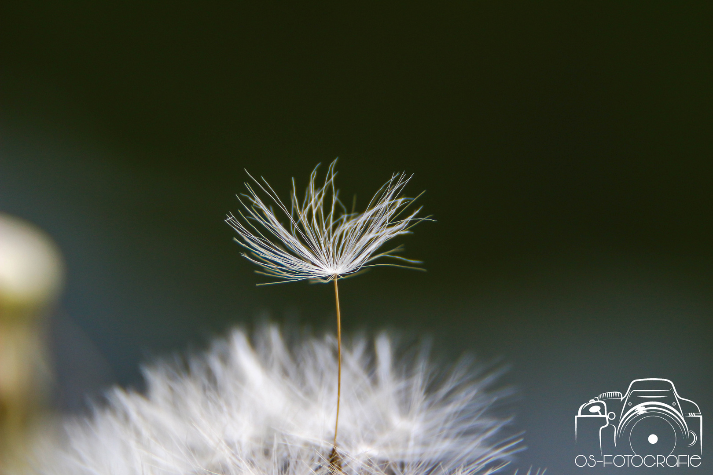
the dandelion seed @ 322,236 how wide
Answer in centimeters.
1.0 centimeters.
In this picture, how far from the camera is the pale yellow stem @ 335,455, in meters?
0.026 meters.
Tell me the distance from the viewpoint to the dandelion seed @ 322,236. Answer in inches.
1.1 inches.
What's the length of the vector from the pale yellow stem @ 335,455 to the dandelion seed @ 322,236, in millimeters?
11 millimeters.
